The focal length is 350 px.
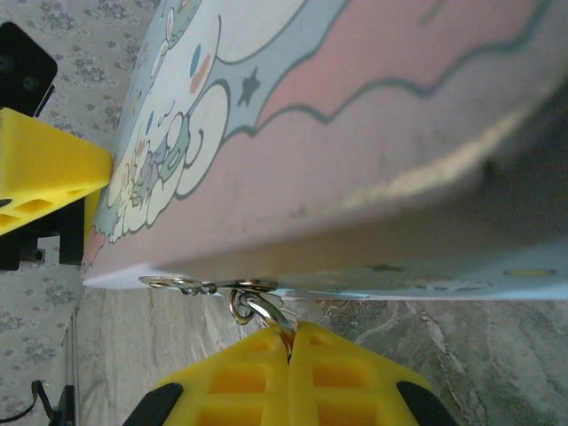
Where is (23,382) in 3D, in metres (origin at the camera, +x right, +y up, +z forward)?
(-0.469, -0.305, 0.614)

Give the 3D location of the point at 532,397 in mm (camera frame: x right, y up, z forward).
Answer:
(52, -39, 73)

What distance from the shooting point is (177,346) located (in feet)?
0.743

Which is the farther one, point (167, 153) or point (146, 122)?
point (146, 122)

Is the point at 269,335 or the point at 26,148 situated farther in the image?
the point at 26,148

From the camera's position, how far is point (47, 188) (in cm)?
12.8

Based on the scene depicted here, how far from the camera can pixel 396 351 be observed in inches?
3.97

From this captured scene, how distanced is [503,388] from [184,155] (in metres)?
0.087

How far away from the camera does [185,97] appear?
0.264 feet

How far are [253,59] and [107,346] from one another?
0.406 m

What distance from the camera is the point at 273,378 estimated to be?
0.066 m

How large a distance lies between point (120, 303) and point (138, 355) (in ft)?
0.350

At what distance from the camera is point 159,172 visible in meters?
0.081

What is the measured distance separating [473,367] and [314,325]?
4.0cm

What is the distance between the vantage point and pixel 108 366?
349mm

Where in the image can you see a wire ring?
(259, 309)

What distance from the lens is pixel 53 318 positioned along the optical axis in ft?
2.019

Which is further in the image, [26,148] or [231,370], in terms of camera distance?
[26,148]
